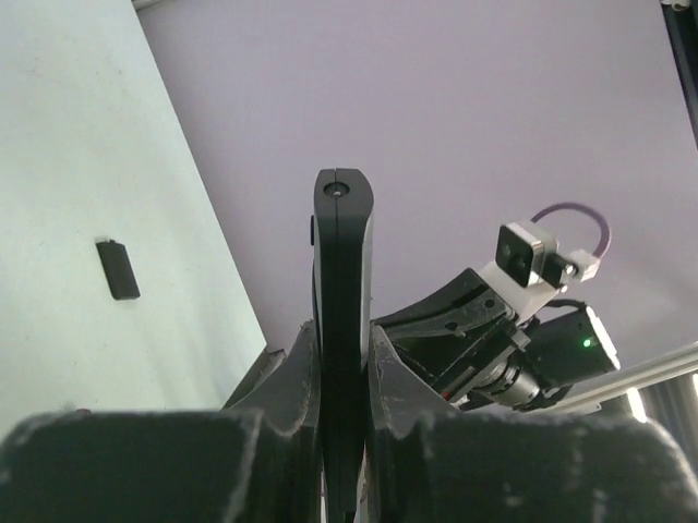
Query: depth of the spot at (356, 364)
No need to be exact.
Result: Close to 4 inches.
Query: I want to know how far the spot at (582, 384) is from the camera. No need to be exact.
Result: Estimated at 36 inches.
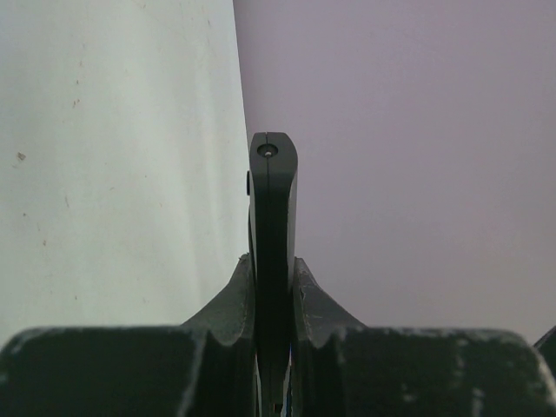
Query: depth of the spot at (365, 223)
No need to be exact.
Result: Close to 30 inches.
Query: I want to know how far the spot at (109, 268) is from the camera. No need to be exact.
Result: Estimated at 10 inches.
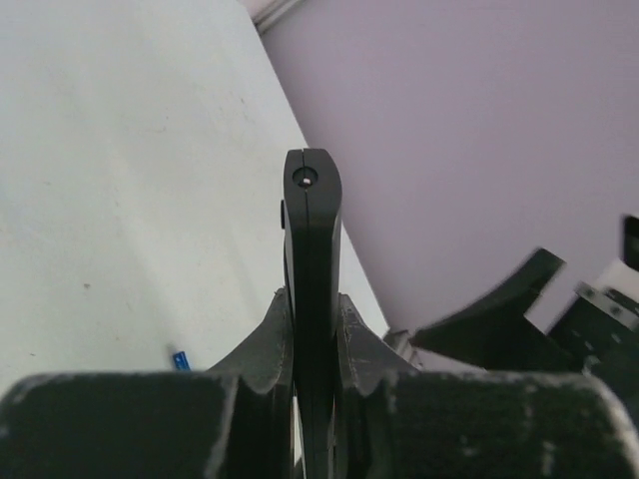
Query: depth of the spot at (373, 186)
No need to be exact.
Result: Close to 31 inches.
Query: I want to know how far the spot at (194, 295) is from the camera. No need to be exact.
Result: Estimated at 15 inches.
